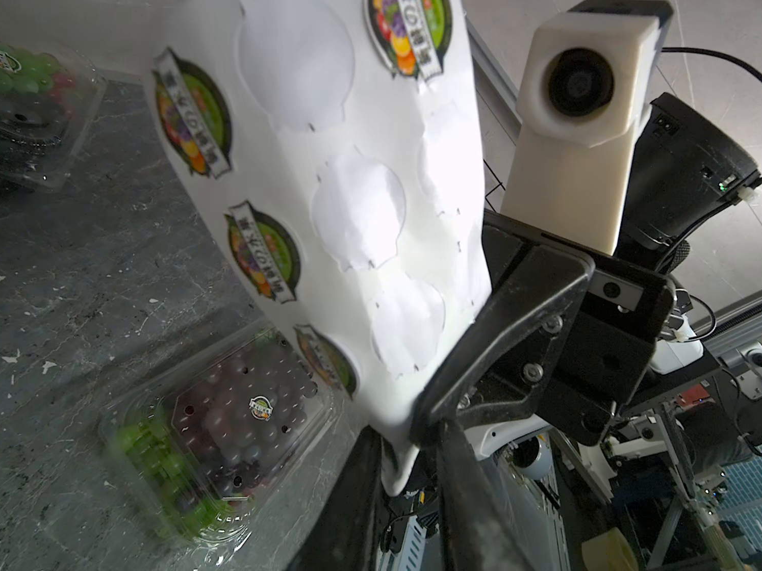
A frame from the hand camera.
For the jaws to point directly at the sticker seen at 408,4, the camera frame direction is up.
